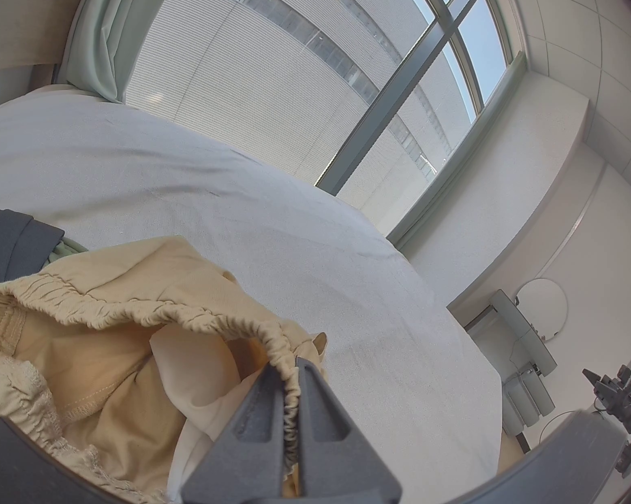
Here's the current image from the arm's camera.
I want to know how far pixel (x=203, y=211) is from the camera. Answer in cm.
33.1 centimetres
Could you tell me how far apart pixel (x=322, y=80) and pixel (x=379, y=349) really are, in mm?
1289 millimetres
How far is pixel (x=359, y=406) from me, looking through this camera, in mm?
232 millimetres
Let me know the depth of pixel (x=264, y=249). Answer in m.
0.366 metres
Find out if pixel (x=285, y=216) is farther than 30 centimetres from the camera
Yes
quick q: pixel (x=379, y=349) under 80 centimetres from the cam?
Yes
